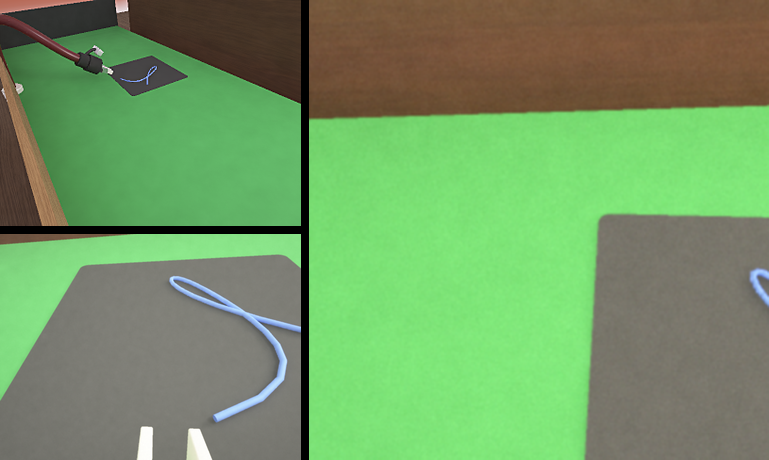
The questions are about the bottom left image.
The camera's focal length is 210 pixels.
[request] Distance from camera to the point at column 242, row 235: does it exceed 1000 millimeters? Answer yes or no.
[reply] no
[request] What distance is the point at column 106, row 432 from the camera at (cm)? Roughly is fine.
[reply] Depth: 15 centimeters.
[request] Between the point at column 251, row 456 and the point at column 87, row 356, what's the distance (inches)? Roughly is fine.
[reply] approx 6 inches
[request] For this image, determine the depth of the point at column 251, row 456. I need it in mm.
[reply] I'd estimate 135 millimeters.
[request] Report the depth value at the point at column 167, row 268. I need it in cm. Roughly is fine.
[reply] 35 centimeters.
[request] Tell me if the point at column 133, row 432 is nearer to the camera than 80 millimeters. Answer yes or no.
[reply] no
